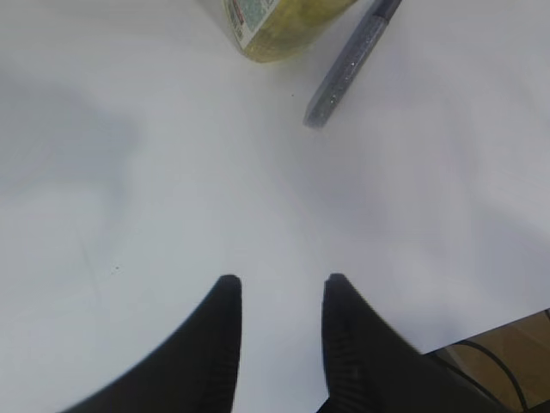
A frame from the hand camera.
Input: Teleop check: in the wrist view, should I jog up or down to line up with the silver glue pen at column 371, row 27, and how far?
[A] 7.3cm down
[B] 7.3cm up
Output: B
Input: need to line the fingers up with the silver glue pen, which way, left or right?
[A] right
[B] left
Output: A
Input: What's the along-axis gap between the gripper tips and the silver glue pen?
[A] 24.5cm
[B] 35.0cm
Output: A
